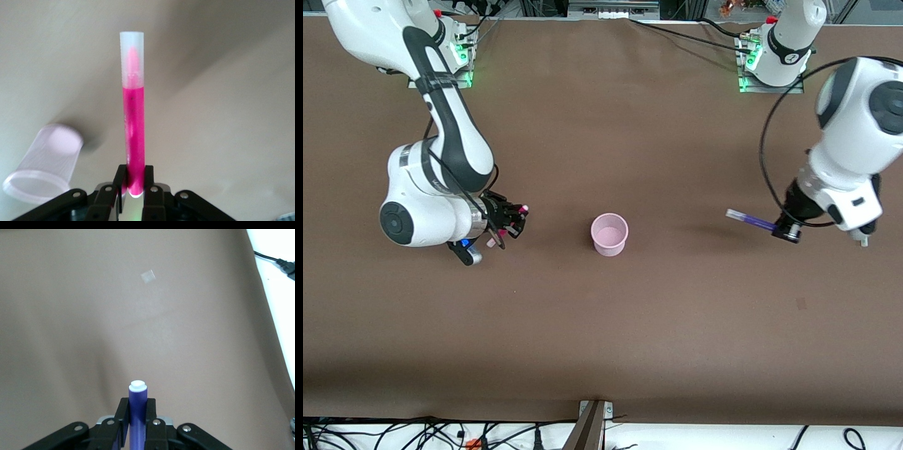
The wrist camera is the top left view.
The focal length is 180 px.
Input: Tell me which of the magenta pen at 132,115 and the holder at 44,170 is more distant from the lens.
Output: the holder
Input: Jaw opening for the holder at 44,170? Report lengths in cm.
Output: 8.5 centimetres
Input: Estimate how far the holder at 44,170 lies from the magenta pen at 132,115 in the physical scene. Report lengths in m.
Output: 0.209 metres
